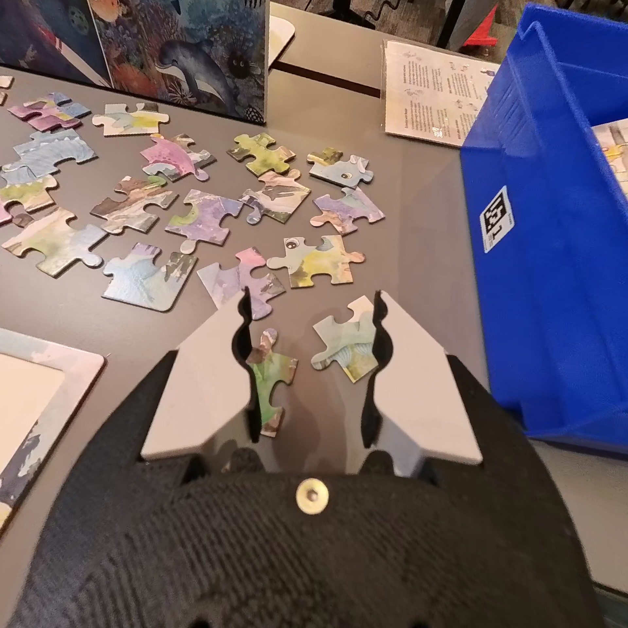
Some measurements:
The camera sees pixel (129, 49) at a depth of 23.7 cm.
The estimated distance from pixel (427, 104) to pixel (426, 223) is 19.0 cm.
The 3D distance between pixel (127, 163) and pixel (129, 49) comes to 11.1 cm.
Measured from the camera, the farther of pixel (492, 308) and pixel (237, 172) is pixel (237, 172).
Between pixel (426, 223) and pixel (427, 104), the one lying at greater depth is pixel (427, 104).
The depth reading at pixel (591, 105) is 23.5 cm.
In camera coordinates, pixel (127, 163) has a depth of 22.5 cm.
